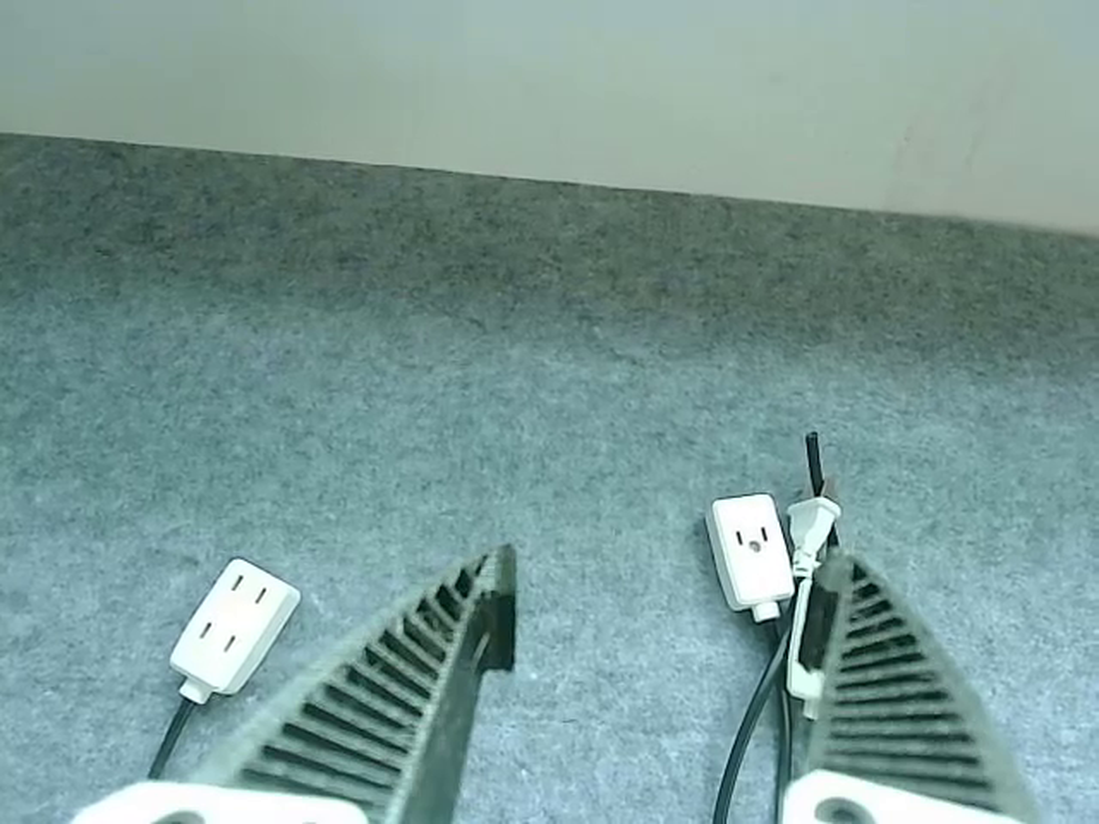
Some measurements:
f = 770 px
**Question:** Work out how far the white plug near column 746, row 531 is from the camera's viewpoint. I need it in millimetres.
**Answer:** 354

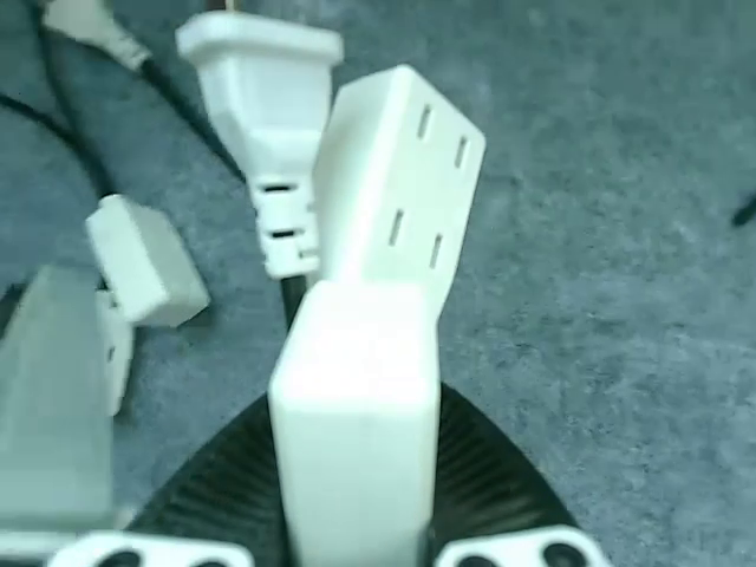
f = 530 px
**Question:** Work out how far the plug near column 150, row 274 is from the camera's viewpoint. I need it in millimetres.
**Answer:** 215

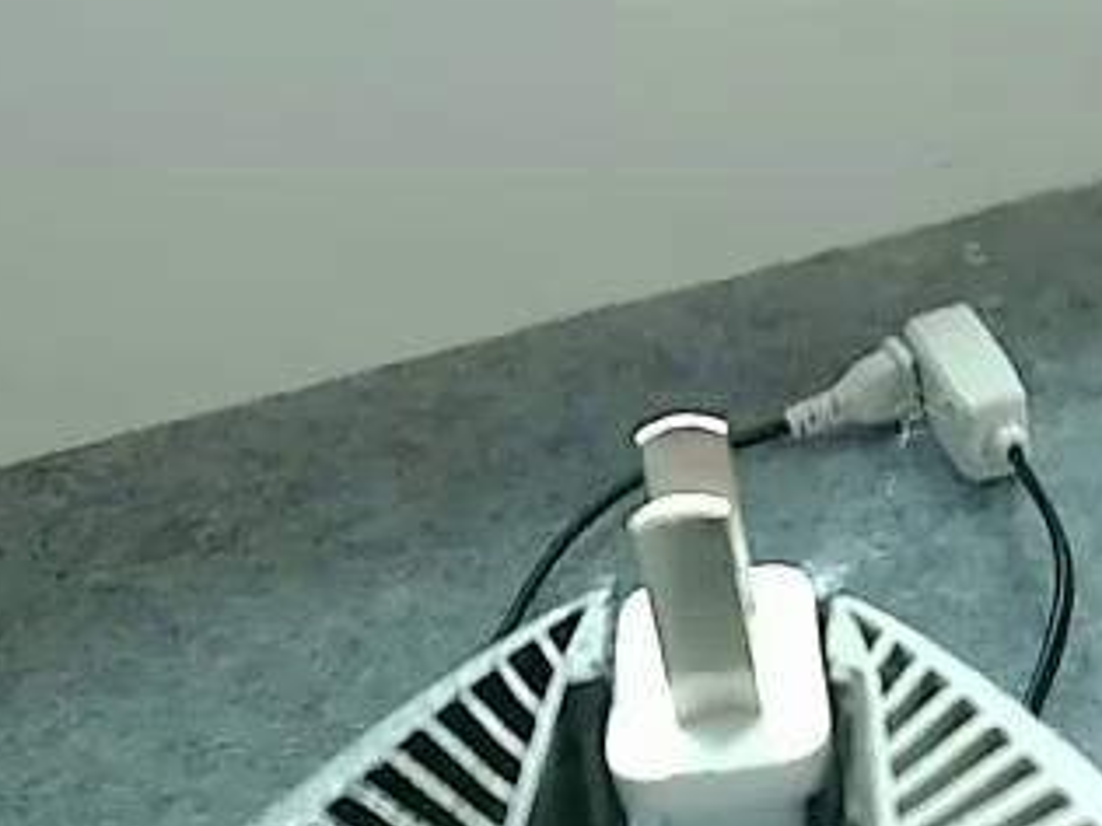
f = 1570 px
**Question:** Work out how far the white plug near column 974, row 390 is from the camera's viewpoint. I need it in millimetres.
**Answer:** 421

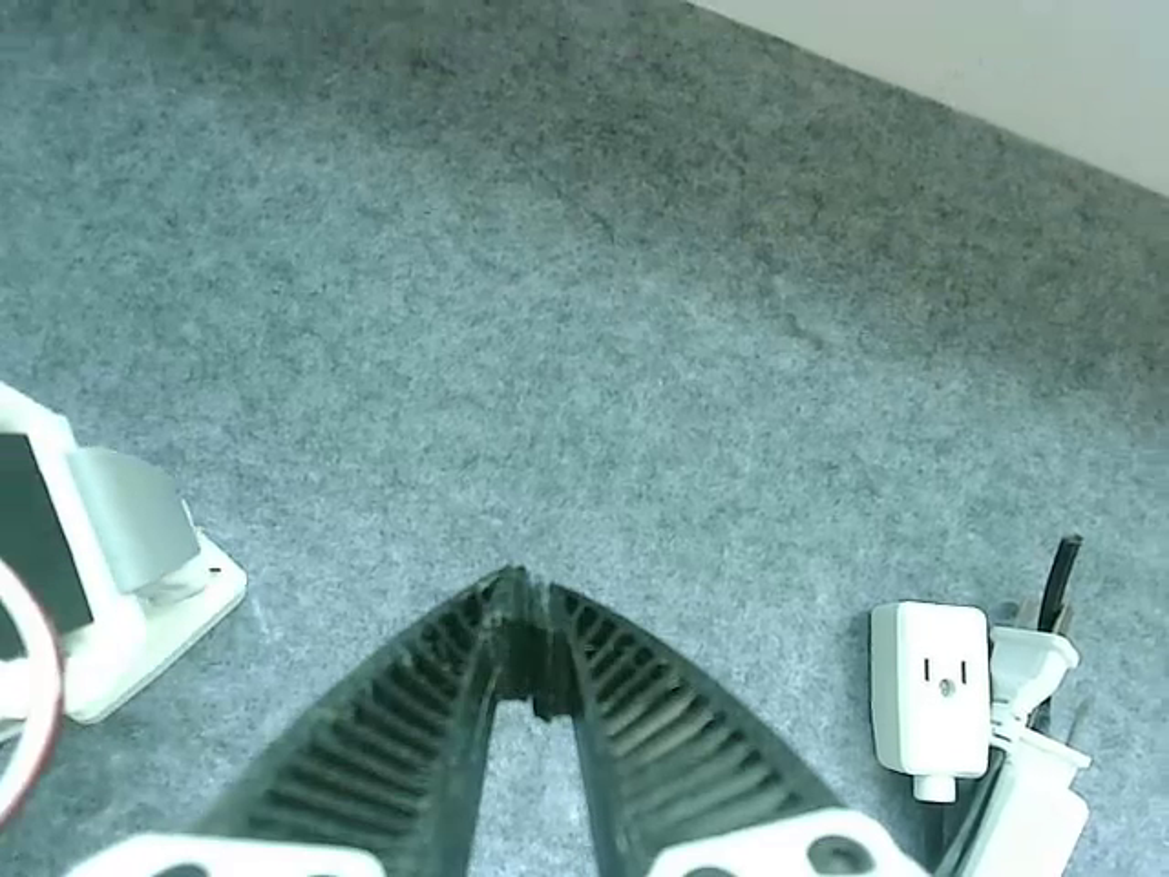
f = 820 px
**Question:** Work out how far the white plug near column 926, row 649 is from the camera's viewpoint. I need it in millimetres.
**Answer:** 242

